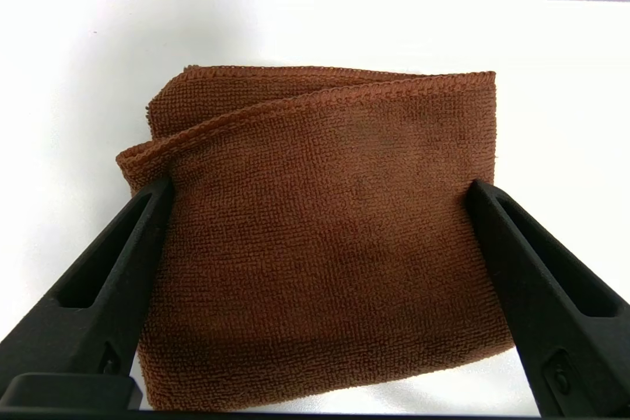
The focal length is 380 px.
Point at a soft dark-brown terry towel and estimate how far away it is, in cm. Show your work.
Location: (323, 295)
Edges: (302, 67), (323, 391)
Span in the image = √((323 - 302)² + (391 - 67)²) = 325 px
Real span ≈ 9.2 cm
Depth = focal length · real span / span in the image = 380 · 9.2 / 325 = 10.8 cm
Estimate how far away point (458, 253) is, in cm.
10.7
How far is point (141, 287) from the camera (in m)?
0.092
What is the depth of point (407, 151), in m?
0.112
